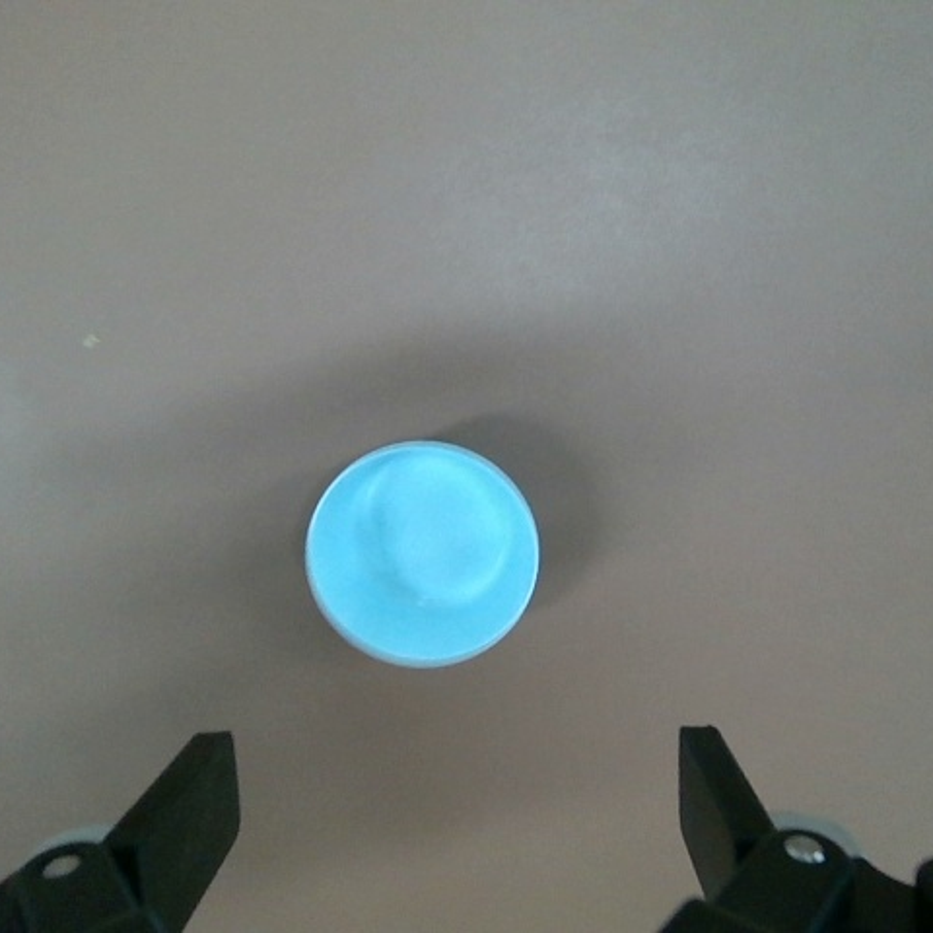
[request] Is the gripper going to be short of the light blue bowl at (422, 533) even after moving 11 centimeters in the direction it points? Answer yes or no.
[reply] Yes
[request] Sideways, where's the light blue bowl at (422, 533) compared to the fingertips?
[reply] Maybe 3.6 centimeters left.
